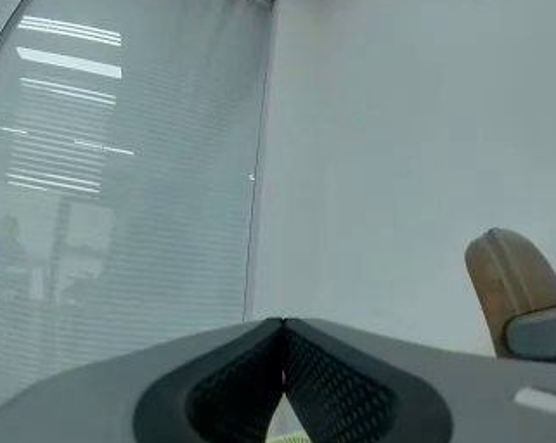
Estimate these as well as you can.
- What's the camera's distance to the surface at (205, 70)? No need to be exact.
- 0.91 meters
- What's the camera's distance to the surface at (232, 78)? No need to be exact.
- 0.96 meters
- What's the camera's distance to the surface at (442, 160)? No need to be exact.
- 0.59 meters
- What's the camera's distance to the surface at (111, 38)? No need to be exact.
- 0.75 meters
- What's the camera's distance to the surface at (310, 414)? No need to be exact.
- 0.09 meters
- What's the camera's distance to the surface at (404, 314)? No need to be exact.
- 0.63 meters
